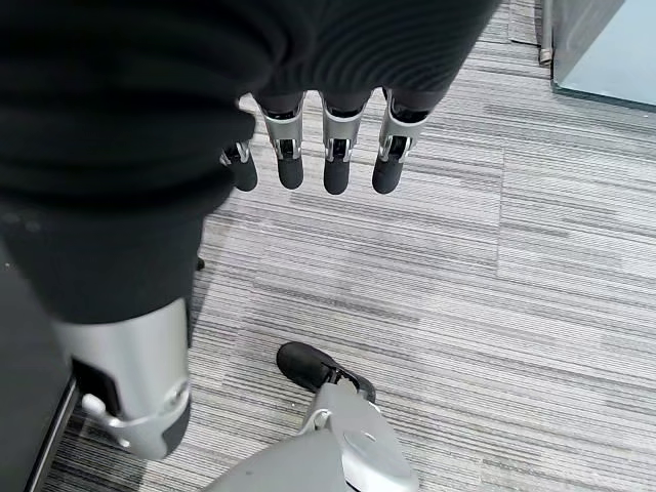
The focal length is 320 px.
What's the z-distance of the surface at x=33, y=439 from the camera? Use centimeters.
33.8 cm
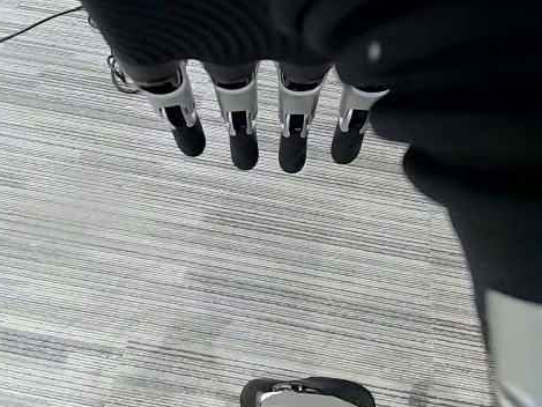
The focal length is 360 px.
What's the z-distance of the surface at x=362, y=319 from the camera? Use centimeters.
54.8 cm
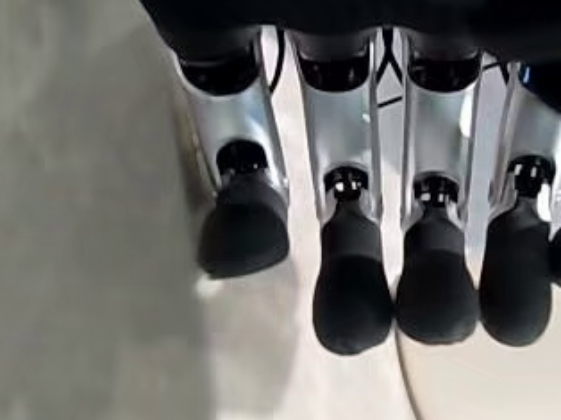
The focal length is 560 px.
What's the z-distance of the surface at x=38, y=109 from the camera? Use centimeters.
11.8 cm
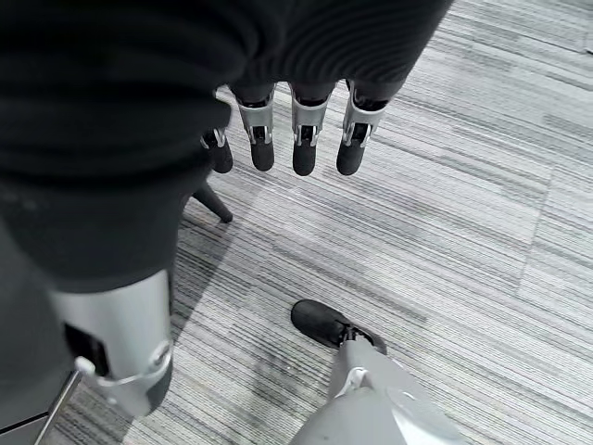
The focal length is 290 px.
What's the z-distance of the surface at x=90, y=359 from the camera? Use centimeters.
8.3 cm
